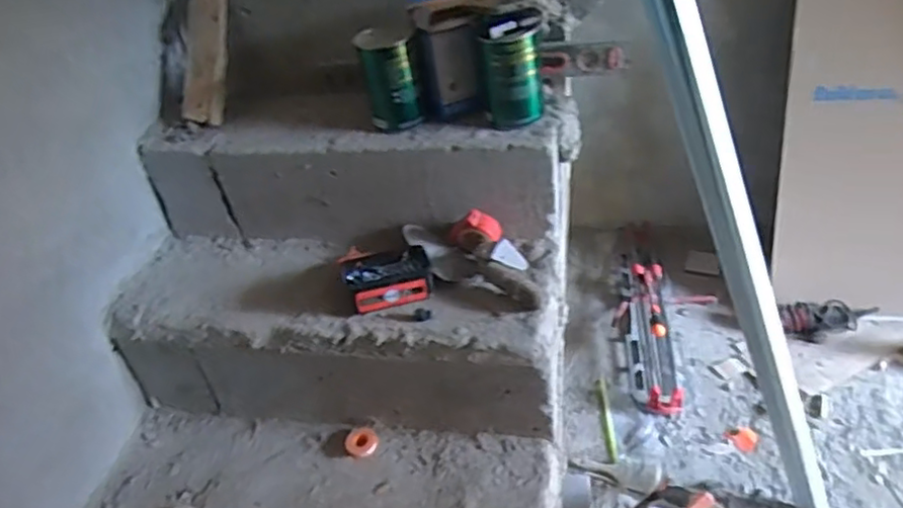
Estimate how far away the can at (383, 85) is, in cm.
114.1
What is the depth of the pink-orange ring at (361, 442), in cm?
117.1
